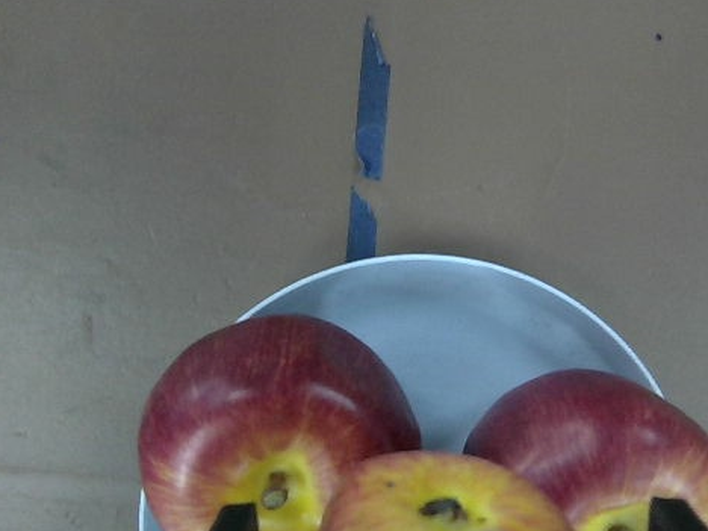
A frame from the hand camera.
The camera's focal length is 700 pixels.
Input: Of the spot at (695, 445) and the spot at (285, 232), is the latter farther from the camera?
Output: yep
Input: What distance is there between the spot at (353, 307) and the spot at (421, 351)? Use a full sentence.
Output: From the spot at (353, 307) to the spot at (421, 351) it is 2.9 cm.
Input: If I'm looking through this camera, how far away is the spot at (676, 395)? Use a full sentence.
Output: From where the picture was taken, the spot at (676, 395) is about 24.0 cm away.
Input: Guess how far the spot at (353, 307) is from the lens. Use a full sentence.
Output: The spot at (353, 307) sits 23.2 cm from the camera.
Input: From the camera's point of view, is the spot at (374, 49) more than 58 cm away?
Output: nope
